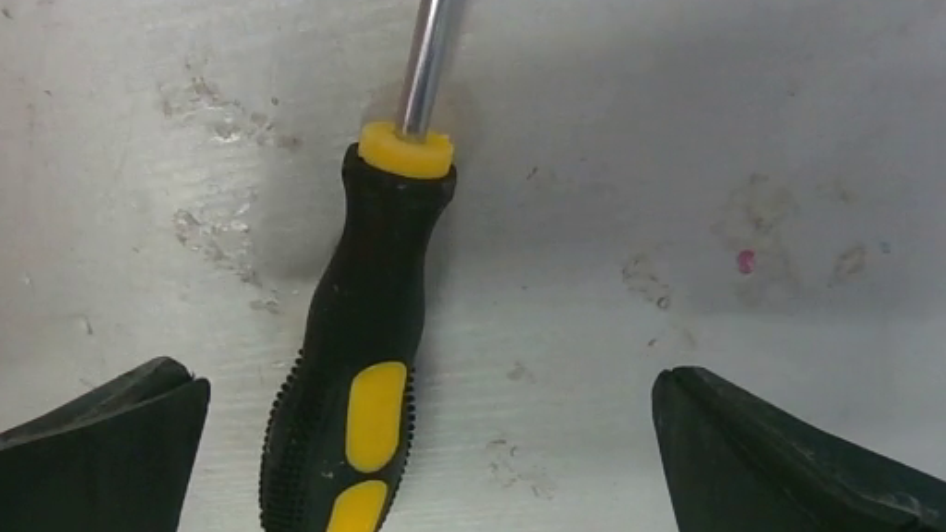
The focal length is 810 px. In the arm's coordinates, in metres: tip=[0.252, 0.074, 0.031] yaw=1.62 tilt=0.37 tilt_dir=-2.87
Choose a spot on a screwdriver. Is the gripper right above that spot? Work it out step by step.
Screwdriver: pixel (340, 423)
Spot straight below the gripper: (429, 335)
Offset right in the image ≈ -0.016 m
Offset up in the image ≈ -0.013 m
Image right, in the arm's axes = (cos(yaw), sin(yaw)) = (cos(1.62), sin(1.62)) = (-0.049, 0.999)
Image up, in the arm's axes = (-sin(yaw), cos(yaw)) = (-0.999, -0.049)
Move = offset right × image right + offset up × image up = -0.016 × (-0.049, 0.999) + (-0.013) × (-0.999, -0.049) = (0.014, -0.015) m
New position = tip + move = (0.252, 0.074) + (0.014, -0.015) = (0.266, 0.059) m
Length of the move = √(0.014² + (-0.015)²) = 0.021 m
Lined up (within 0.02 m)? 0.021 ≥ 0.02, so no
